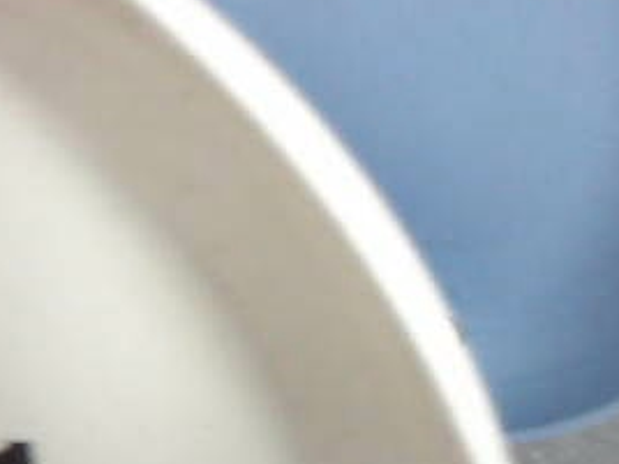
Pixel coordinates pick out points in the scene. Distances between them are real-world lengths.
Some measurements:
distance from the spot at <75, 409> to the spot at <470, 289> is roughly 123 mm
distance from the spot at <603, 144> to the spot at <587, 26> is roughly 26 mm
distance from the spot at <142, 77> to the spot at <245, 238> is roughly 22 mm
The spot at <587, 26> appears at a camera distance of 224 mm.
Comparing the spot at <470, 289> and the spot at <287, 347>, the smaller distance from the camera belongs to the spot at <287, 347>.
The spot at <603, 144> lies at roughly 228 mm from the camera.
